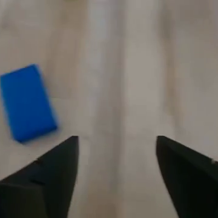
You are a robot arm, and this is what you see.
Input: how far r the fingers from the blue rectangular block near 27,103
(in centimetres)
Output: 8.3 centimetres
